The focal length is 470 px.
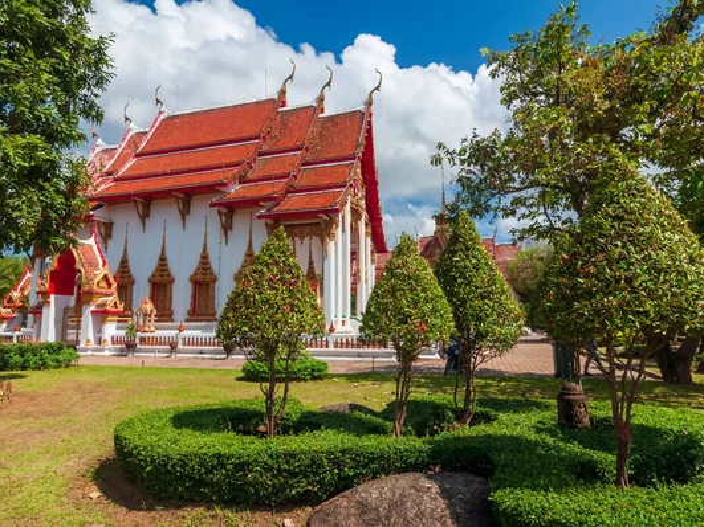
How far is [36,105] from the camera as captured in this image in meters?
8.36

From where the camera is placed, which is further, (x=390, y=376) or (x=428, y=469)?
(x=390, y=376)

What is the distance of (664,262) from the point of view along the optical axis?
3.31 metres

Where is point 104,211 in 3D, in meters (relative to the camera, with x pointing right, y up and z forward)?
(-12.44, 2.62, 23.48)

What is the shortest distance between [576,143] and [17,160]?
9933 millimetres

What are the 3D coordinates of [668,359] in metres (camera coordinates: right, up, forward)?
(7.80, -2.37, 11.80)

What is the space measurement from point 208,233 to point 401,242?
17.6 m

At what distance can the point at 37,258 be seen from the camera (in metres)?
22.7

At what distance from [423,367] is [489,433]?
9.67m

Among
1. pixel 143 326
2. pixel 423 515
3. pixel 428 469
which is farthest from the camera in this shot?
pixel 143 326

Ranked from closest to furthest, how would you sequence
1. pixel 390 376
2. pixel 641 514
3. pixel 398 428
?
pixel 641 514 < pixel 398 428 < pixel 390 376

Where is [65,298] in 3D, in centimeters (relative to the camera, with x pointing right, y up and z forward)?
(-1150, -141, 1876)

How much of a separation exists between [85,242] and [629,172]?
63.2 feet

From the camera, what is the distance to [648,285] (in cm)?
325

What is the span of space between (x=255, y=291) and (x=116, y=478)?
2.44 metres

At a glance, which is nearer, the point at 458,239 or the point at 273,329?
the point at 273,329

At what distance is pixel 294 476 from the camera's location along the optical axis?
4093 mm

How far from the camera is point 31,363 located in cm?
1271

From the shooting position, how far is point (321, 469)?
4125mm

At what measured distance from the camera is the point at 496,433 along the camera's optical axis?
4845 millimetres

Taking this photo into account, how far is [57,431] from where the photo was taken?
6.61 metres

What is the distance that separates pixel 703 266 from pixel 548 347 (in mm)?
24583

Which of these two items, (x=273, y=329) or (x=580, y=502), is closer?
(x=580, y=502)
